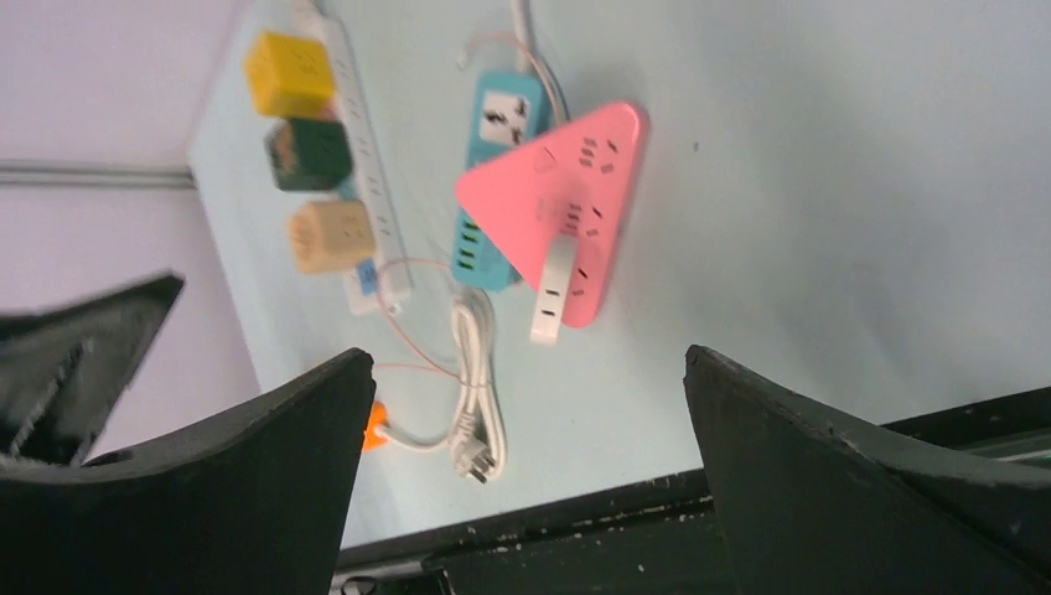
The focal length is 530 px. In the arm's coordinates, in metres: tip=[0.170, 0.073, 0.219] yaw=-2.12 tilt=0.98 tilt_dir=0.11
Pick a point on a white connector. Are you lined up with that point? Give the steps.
White connector: pixel (553, 290)
Where the gripper would land, going straight down: (778, 283)
Error right in the image ≈ -0.095 m
Error up in the image ≈ -0.004 m
Image right, in the arm's axes = (cos(yaw), sin(yaw)) = (cos(-2.12), sin(-2.12)) = (-0.522, -0.853)
Image up, in the arm's axes = (-sin(yaw), cos(yaw)) = (0.853, -0.522)
Move = error right · image right + error up · image up = -0.095 · (-0.522, -0.853) + (-0.004) · (0.853, -0.522) = (0.046, 0.083) m
New position = tip + move = (0.170, 0.073) + (0.046, 0.083) = (0.216, 0.156) m
Length of the move = √(0.046² + 0.083²) = 0.095 m
Lined up (within 0.02 m)? 0.095 ≥ 0.02, so no
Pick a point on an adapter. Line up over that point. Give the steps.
Adapter: pixel (512, 105)
Where the gripper would land, going straight down: (778, 283)
Error right in the image ≈ -0.173 m
Error up in the image ≈ 0.112 m
Image right, in the arm's axes = (cos(yaw), sin(yaw)) = (cos(-2.12), sin(-2.12)) = (-0.522, -0.853)
Image up, in the arm's axes = (-sin(yaw), cos(yaw)) = (0.853, -0.522)
Move = error right · image right + error up · image up = -0.173 · (-0.522, -0.853) + 0.112 · (0.853, -0.522) = (0.186, 0.089) m
New position = tip + move = (0.170, 0.073) + (0.186, 0.089) = (0.356, 0.162) m
Length of the move = √(0.186² + 0.089²) = 0.206 m
Lined up before moving (within 0.02 m)? 0.206 ≥ 0.02, so no
